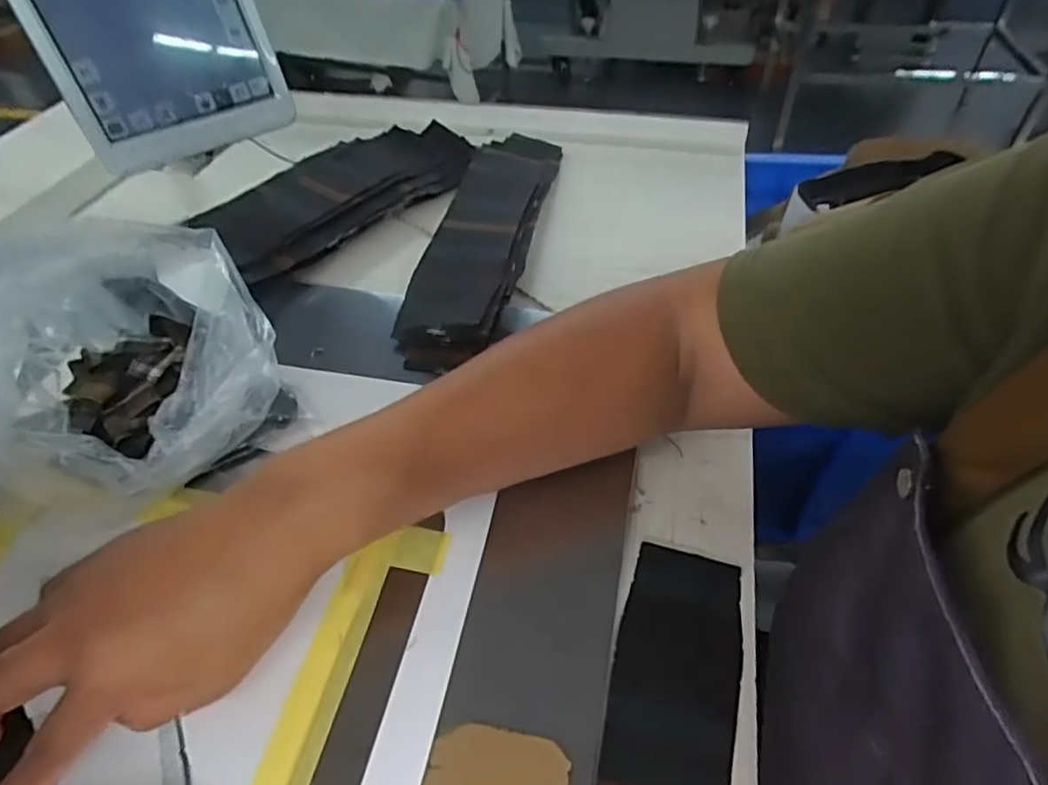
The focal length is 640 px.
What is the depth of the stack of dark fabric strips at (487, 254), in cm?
53.9
